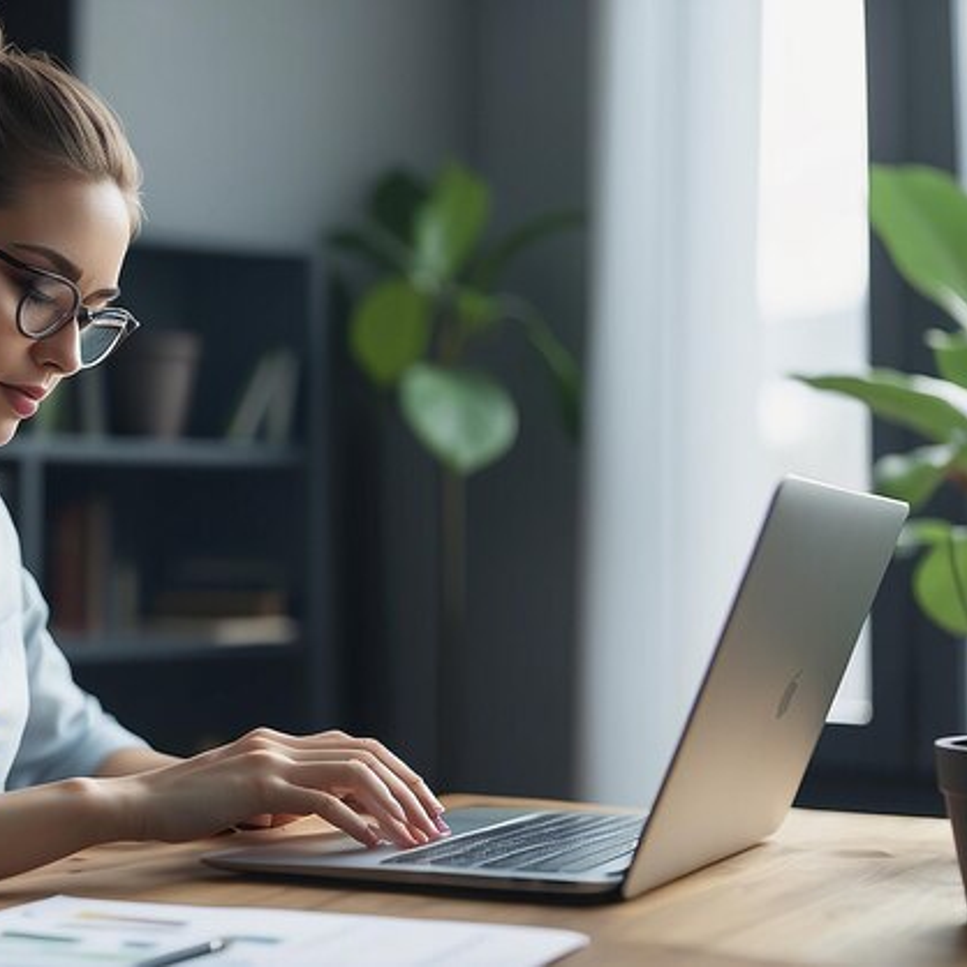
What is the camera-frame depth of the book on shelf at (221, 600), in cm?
336.7
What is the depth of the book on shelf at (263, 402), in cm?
340.8
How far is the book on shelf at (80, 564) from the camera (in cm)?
320.9
